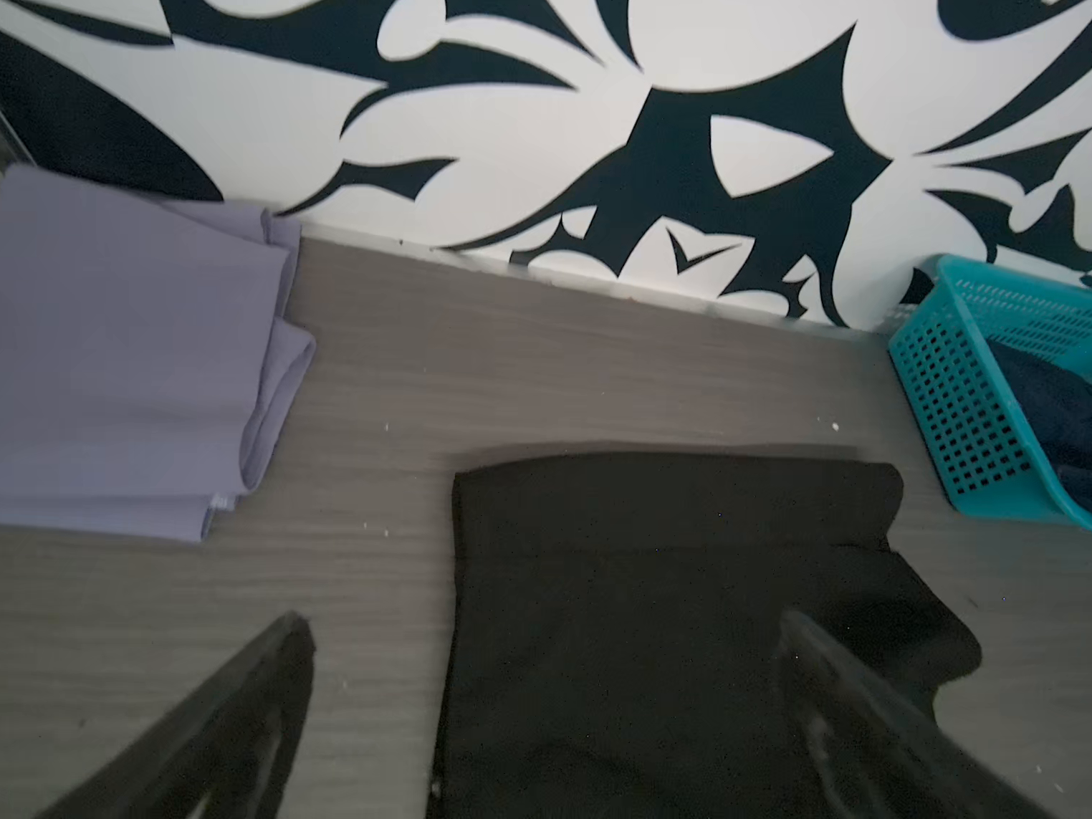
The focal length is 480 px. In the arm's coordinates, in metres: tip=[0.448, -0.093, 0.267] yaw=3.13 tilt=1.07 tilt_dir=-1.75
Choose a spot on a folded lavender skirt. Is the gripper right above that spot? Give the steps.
Folded lavender skirt: pixel (67, 361)
Going straight down, the gripper lands at: (418, 687)
Gap right in the image: about -0.230 m
Gap up in the image: about 0.154 m
Image right, in the arm's axes = (cos(yaw), sin(yaw)) = (cos(3.13), sin(3.13)) = (-1.000, 0.012)
Image up, in the arm's axes = (-sin(yaw), cos(yaw)) = (-0.012, -1.000)
Move = gap right * image right + gap up * image up = -0.230 * (-1.000, 0.012) + 0.154 * (-0.012, -1.000) = (0.228, -0.157) m
New position = tip + move = (0.448, -0.093) + (0.228, -0.157) = (0.676, -0.250) m
Distance to move = sqrt(0.228^2 + (-0.157)^2) = 0.277 m
Lined up (within 0.02 m)? 0.277 >= 0.02, so no
